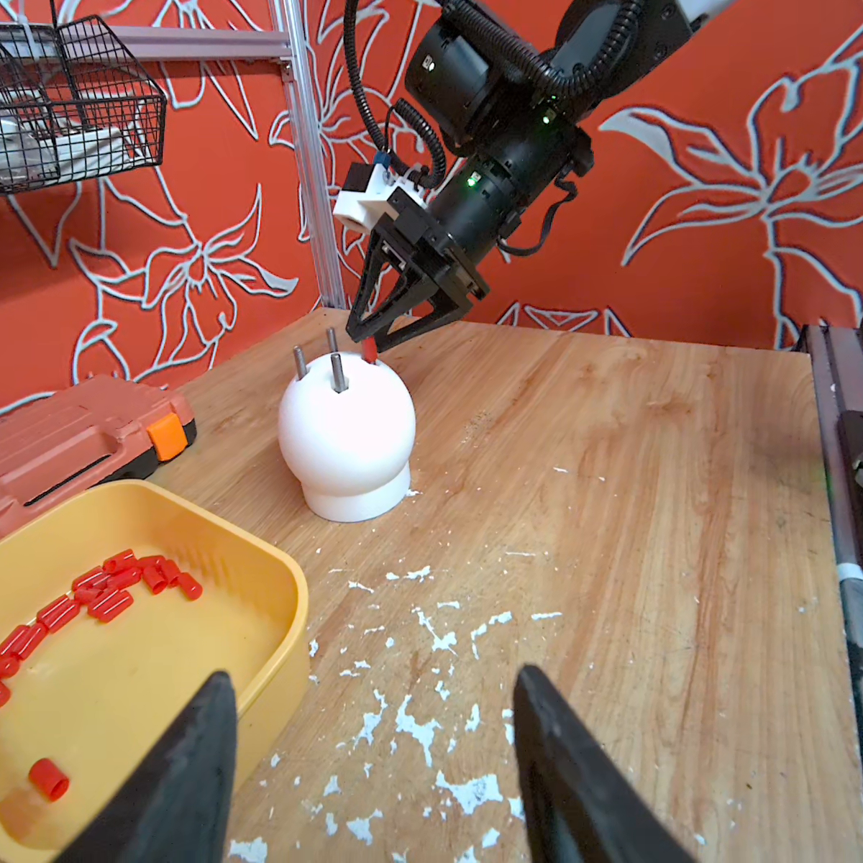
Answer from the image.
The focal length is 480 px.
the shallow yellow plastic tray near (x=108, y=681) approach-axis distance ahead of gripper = 145 mm
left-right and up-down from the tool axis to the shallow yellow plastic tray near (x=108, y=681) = left: 168 mm and down: 196 mm
